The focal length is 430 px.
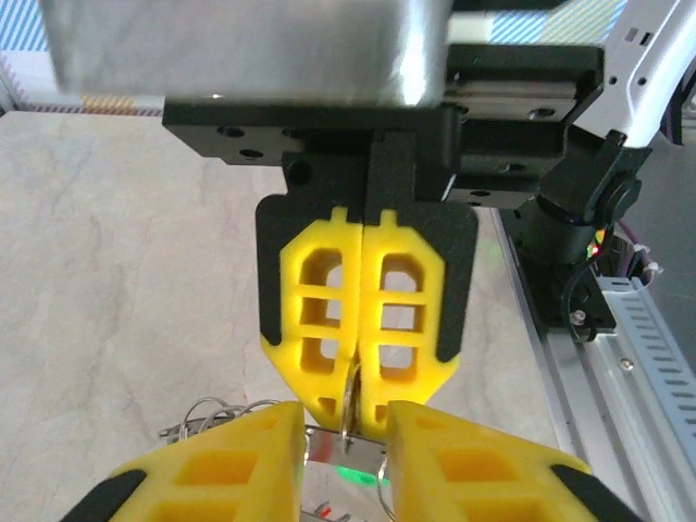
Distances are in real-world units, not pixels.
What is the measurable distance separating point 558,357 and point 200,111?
0.36 meters

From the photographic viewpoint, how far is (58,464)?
296 millimetres

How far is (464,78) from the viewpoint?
3.81 inches

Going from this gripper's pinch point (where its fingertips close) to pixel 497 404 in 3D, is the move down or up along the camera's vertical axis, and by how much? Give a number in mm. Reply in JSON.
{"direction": "down", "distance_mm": 75}

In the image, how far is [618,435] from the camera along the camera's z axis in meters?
0.32

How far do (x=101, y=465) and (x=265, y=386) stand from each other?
12.4 cm

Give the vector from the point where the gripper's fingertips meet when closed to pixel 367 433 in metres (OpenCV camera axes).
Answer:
(0.006, 0.010, 0.019)

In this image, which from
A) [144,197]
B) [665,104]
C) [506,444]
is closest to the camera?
[506,444]

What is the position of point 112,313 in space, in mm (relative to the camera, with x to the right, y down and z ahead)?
(-210, 47, 389)

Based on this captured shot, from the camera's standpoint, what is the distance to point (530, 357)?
14.25 inches

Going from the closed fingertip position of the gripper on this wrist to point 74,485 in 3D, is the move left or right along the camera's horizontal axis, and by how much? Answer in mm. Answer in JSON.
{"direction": "left", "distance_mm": 183}

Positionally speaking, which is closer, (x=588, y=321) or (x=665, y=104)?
(x=665, y=104)

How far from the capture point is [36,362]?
35.3 cm

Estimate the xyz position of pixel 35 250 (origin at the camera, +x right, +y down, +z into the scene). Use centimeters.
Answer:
(-32.3, -1.2, 44.6)

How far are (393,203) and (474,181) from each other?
45 millimetres

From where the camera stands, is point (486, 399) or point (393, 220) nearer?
point (393, 220)

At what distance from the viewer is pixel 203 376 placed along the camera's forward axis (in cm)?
34.6

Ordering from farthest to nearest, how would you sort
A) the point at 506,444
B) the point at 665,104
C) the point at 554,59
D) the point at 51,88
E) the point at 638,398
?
the point at 51,88 → the point at 638,398 → the point at 665,104 → the point at 554,59 → the point at 506,444

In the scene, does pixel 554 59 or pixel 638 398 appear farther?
pixel 638 398

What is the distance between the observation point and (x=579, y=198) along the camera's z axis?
1.109 feet

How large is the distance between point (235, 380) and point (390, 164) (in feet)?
0.95

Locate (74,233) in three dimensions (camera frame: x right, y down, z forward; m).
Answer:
(-0.294, -0.032, 0.466)

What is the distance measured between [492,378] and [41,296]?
16.42 inches

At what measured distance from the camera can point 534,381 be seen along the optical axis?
346mm

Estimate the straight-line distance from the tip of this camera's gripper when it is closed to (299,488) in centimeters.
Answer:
1.7

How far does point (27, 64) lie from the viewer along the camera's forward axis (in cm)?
65.7

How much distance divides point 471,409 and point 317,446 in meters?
0.25
